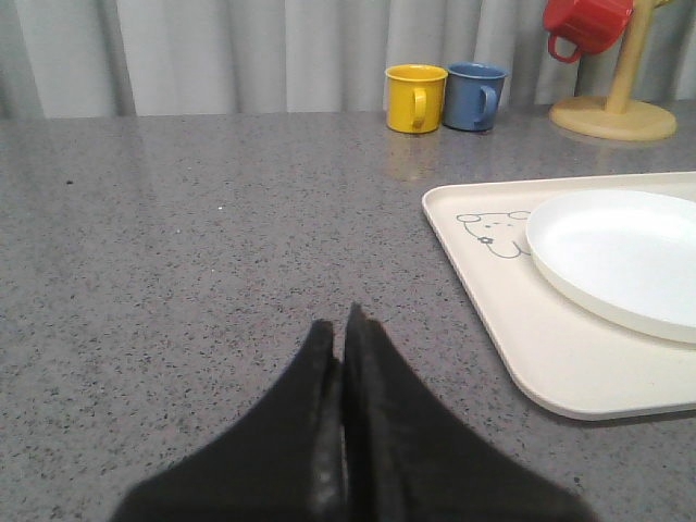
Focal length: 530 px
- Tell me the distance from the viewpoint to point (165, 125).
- The camera is 69.7 cm from point (165, 125).
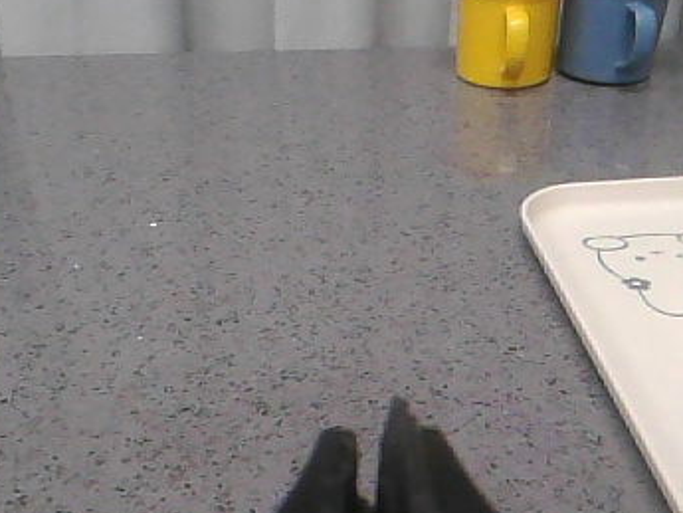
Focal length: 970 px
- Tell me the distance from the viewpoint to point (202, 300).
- The camera is 43.1 cm from point (202, 300).
